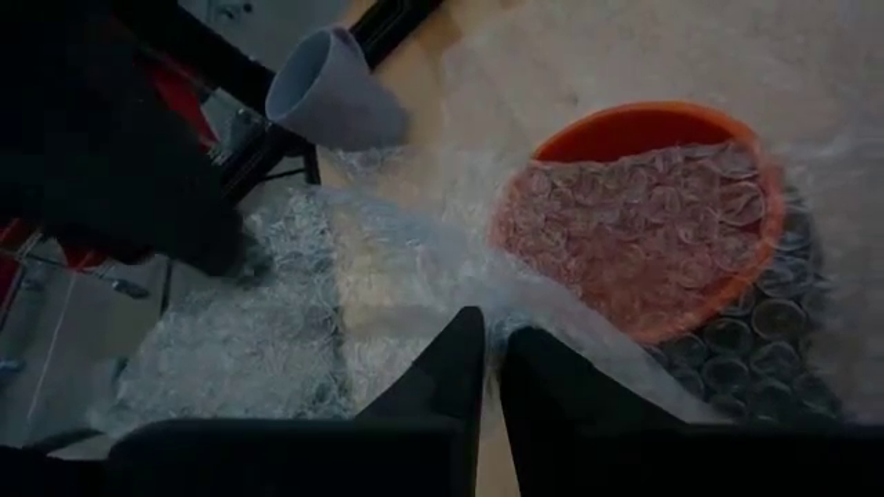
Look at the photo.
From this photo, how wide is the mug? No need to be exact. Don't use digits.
three inches
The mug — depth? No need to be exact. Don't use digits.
fifteen inches
